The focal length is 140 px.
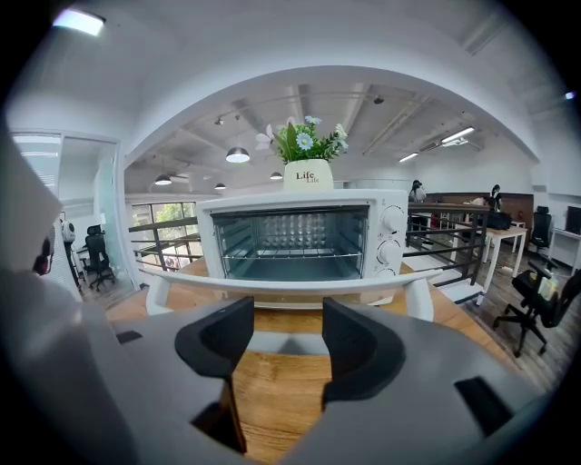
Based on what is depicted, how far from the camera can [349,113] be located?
3054mm

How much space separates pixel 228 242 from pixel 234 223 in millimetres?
63

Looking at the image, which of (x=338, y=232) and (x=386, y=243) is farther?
(x=338, y=232)

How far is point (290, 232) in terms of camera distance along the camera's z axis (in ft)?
1.656

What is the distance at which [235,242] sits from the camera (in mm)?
371

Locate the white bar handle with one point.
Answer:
[291,287]

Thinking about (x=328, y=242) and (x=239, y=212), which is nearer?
(x=239, y=212)

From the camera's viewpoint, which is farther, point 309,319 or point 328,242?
point 328,242

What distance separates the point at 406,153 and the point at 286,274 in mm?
6980

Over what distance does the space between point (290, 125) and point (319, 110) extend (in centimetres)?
414.1

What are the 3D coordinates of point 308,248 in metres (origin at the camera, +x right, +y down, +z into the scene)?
(0.065, 0.066, 0.505)

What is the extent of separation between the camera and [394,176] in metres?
4.833

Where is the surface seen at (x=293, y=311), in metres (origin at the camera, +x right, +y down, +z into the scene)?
(0.007, 0.200, 0.309)

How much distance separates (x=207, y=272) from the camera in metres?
0.524

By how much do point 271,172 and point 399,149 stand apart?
537.4cm

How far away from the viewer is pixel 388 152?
14.989 ft

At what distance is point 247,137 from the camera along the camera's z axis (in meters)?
3.889

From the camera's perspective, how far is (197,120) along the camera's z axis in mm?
2490
